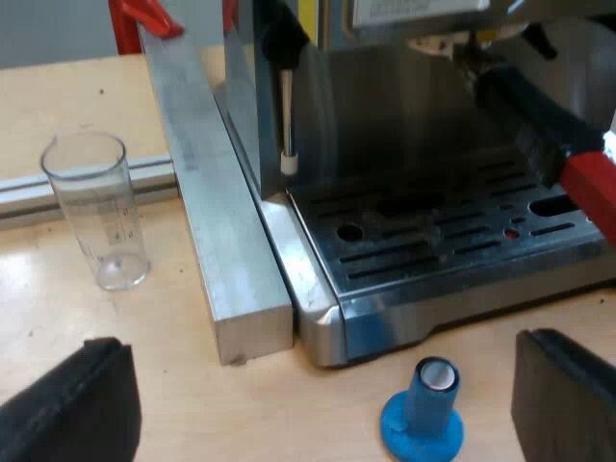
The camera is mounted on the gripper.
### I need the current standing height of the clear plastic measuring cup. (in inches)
4.3

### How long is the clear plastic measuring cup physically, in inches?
4.6

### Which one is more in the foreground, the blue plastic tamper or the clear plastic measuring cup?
blue plastic tamper

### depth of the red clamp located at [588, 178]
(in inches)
9.6

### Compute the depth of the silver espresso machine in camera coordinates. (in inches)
17.1

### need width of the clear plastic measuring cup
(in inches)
1.8

